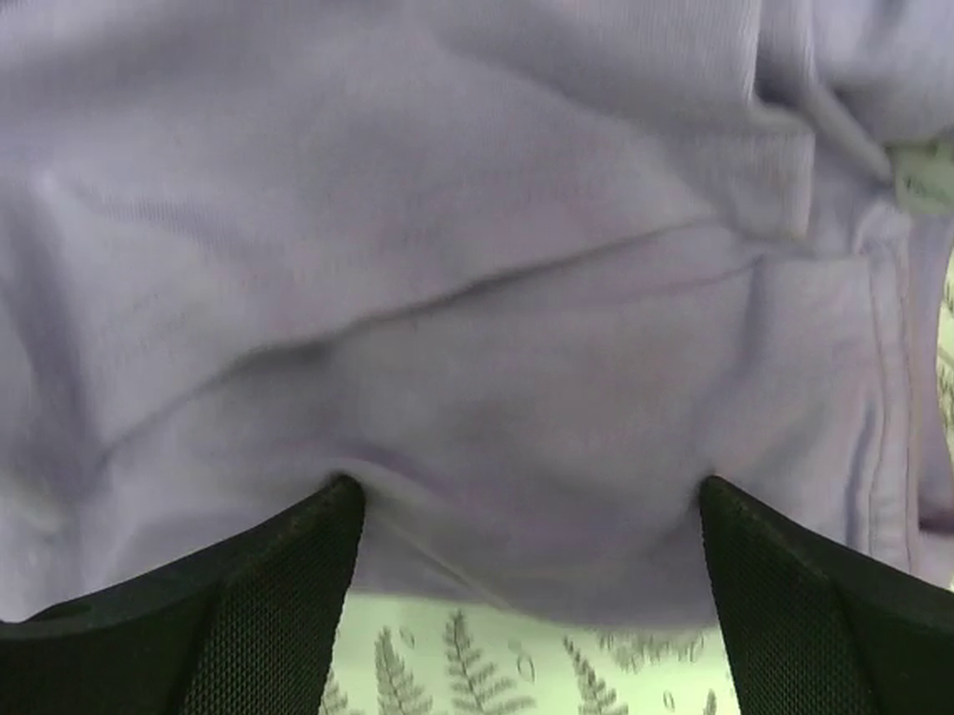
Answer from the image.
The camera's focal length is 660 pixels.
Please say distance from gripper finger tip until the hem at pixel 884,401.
81 mm
